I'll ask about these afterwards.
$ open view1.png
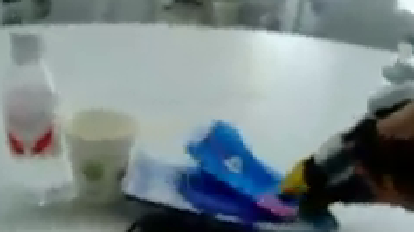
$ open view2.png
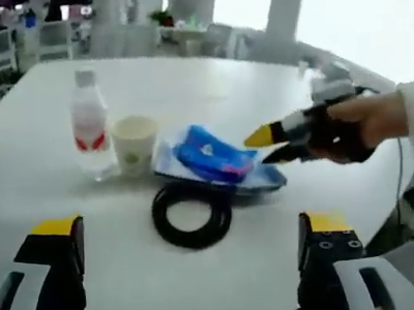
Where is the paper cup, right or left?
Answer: Left.
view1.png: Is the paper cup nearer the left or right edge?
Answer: Left.
